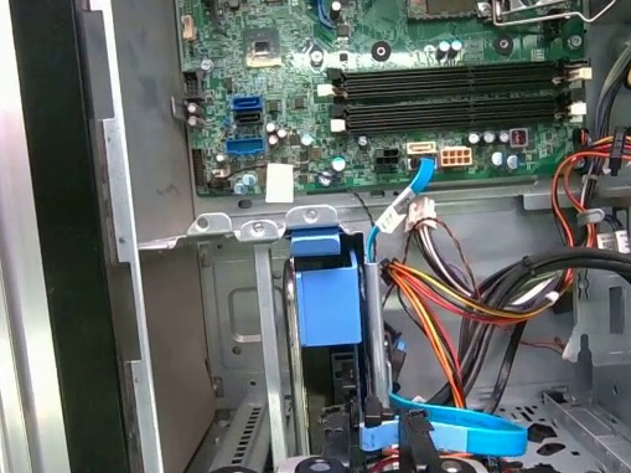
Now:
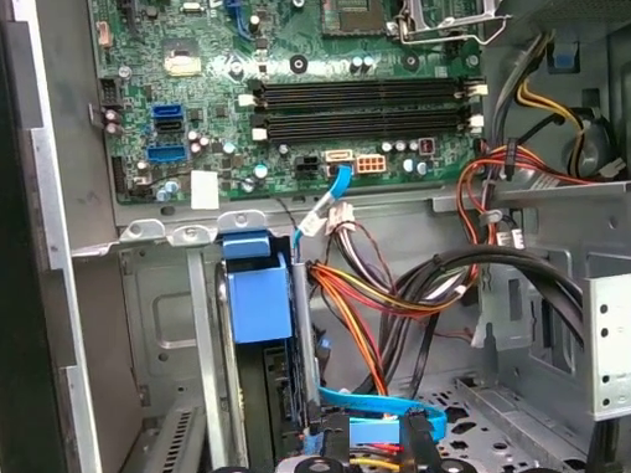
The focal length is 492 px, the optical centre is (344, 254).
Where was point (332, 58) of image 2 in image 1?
[417, 44]
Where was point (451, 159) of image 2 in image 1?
[547, 151]
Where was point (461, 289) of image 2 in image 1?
[554, 296]
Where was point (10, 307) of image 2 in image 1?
[79, 298]
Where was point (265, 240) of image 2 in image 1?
[336, 237]
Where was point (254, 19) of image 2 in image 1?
[336, 5]
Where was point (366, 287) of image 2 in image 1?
[446, 289]
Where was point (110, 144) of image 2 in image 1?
[192, 137]
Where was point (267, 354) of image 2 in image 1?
[335, 359]
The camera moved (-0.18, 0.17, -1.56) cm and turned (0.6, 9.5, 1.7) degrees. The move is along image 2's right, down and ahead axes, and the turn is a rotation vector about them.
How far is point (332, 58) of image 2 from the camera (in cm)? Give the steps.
Same point in image 1: (417, 44)
Lens distortion: small
With the camera's turn undone = (417, 44) rotated by (-0.6, -9.5, -1.7) degrees = (329, 51)
Parallax in y = 51 - 58 = -7 px, too small to triangulate
Depth: about 32.0 cm
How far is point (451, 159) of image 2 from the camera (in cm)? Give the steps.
Same point in image 1: (547, 151)
Lens distortion: small
With the camera's turn undone = (547, 151) rotated by (-0.6, -9.5, -1.7) degrees = (454, 157)
Parallax in x = 454 - 451 = 3 px, too small to triangulate
Depth: about 34.1 cm
